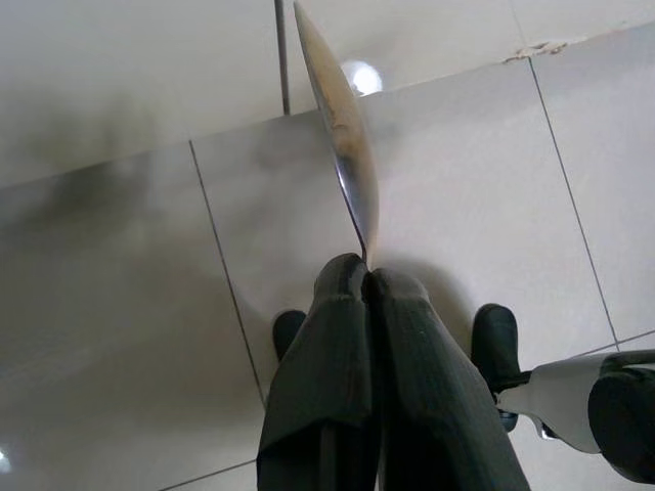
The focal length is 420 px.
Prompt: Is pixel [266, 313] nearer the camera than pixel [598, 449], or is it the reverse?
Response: pixel [598, 449]

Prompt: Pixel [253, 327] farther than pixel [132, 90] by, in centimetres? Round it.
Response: about 26 cm

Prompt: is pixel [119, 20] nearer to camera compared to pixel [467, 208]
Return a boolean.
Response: true

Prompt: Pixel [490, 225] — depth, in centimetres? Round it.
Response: about 69 cm

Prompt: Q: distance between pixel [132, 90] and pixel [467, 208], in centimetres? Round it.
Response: about 52 cm

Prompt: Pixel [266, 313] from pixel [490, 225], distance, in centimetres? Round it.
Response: about 40 cm

